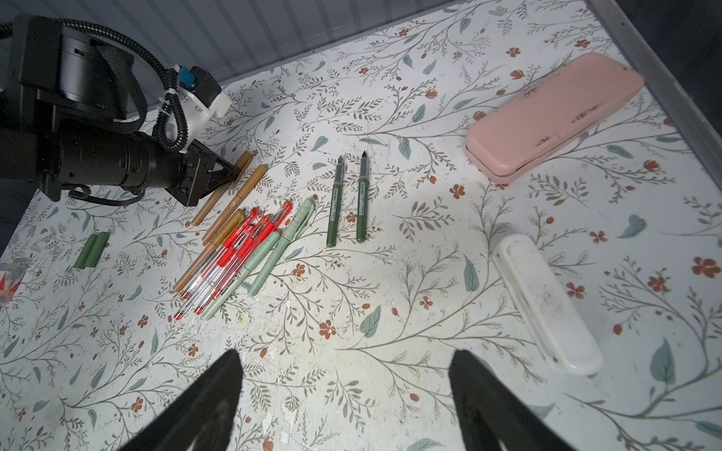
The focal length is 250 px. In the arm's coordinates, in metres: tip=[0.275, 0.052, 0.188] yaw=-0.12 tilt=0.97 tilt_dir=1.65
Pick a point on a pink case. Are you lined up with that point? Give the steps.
Pink case: pixel (577, 96)
Where the gripper would land if lowered vertically: (401, 362)
Offset right in the picture ≈ 0.204 m
Offset up in the picture ≈ 0.230 m
Picture right, in the arm's axes = (cos(yaw), sin(yaw)) = (cos(-0.12), sin(-0.12)) = (0.993, -0.120)
Picture up, in the arm's axes = (-sin(yaw), cos(yaw)) = (0.120, 0.993)
Move = offset right · picture right + offset up · picture up = 0.204 · (0.993, -0.120) + 0.230 · (0.120, 0.993) = (0.230, 0.204) m
Goal = tip + move = (0.275, 0.052) + (0.230, 0.204) = (0.505, 0.256) m
Distance to move = √(0.230² + 0.204²) = 0.307 m
Lined up (within 0.02 m)? 0.307 ≥ 0.02, so no
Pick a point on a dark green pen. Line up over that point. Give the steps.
Dark green pen: pixel (364, 160)
Where the gripper would land if lowered vertically: (401, 362)
Offset right in the picture ≈ -0.028 m
Offset up in the picture ≈ 0.223 m
Picture right, in the arm's axes = (cos(yaw), sin(yaw)) = (cos(-0.12), sin(-0.12)) = (0.993, -0.120)
Picture up, in the arm's axes = (-sin(yaw), cos(yaw)) = (0.120, 0.993)
Move = offset right · picture right + offset up · picture up = -0.028 · (0.993, -0.120) + 0.223 · (0.120, 0.993) = (-0.001, 0.225) m
Goal = tip + move = (0.275, 0.052) + (-0.001, 0.225) = (0.274, 0.277) m
Distance to move = √((-0.001)² + 0.225²) = 0.225 m
Lined up to begin with (within 0.02 m)? 0.225 ≥ 0.02, so no
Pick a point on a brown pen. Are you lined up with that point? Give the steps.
Brown pen: pixel (249, 185)
Where the gripper would land if lowered vertically: (401, 362)
Offset right in the picture ≈ -0.208 m
Offset up in the picture ≈ 0.220 m
Picture right, in the arm's axes = (cos(yaw), sin(yaw)) = (cos(-0.12), sin(-0.12)) = (0.993, -0.120)
Picture up, in the arm's axes = (-sin(yaw), cos(yaw)) = (0.120, 0.993)
Move = offset right · picture right + offset up · picture up = -0.208 · (0.993, -0.120) + 0.220 · (0.120, 0.993) = (-0.180, 0.243) m
Goal = tip + move = (0.275, 0.052) + (-0.180, 0.243) = (0.095, 0.295) m
Distance to move = √((-0.180)² + 0.243²) = 0.302 m
Lined up (within 0.02 m)? 0.302 ≥ 0.02, so no
